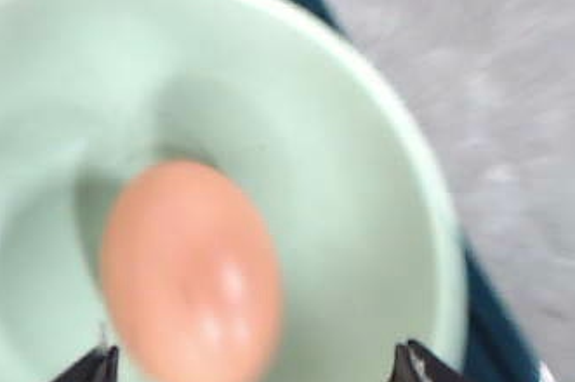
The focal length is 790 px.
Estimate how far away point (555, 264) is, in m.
0.26
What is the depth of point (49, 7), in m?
0.17
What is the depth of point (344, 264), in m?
0.20
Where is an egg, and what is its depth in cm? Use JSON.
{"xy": [190, 273], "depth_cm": 19.5}
